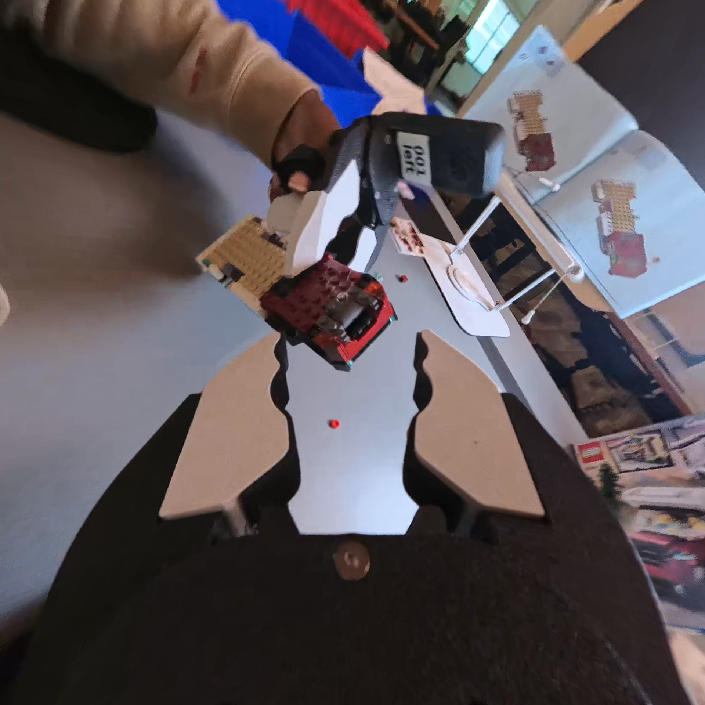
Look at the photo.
Point (479, 502) is at a depth of 6.2 cm.
In this photo, of point (690, 347) and point (1, 400), the more distant one is point (690, 347).
Comparing point (5, 28) with point (598, 507), the nearer to the camera is point (598, 507).
Point (551, 71) sits 39.1 cm from the camera.
From the lens, point (146, 121) is about 30.4 cm away.
